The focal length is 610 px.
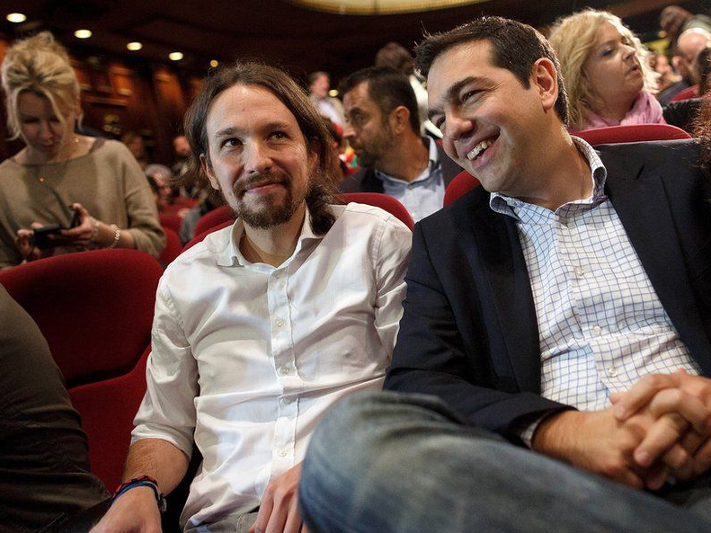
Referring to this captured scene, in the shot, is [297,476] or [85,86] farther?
[85,86]

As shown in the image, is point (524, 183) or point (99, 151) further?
point (99, 151)

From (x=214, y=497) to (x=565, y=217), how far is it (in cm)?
90

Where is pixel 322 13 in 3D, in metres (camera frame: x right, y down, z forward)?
(-0.44, -3.40, 8.13)

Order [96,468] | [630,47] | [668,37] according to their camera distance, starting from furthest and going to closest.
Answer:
1. [668,37]
2. [630,47]
3. [96,468]

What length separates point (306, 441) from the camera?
1.24 m

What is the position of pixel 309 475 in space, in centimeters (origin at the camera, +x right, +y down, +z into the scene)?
(-6, 27, 79)

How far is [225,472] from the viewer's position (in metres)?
1.26

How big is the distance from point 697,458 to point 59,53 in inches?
102

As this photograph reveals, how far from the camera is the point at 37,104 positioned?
2.32 metres

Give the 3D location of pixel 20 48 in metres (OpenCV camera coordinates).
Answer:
(-1.26, -0.82, 2.34)

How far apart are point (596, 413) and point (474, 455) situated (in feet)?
0.96

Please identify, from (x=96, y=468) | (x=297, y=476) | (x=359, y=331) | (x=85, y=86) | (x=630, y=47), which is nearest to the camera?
(x=297, y=476)

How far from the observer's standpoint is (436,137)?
3316 mm

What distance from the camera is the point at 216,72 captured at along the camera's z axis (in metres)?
1.55

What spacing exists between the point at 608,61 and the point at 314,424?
75.2 inches

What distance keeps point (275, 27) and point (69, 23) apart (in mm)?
2572

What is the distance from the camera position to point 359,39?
954 cm

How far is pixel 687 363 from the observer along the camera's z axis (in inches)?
41.5

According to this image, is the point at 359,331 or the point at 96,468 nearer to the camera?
the point at 359,331

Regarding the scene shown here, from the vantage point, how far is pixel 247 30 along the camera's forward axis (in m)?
8.11

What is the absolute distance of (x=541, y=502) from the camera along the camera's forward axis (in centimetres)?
65

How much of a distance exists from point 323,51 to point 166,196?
4.21 metres
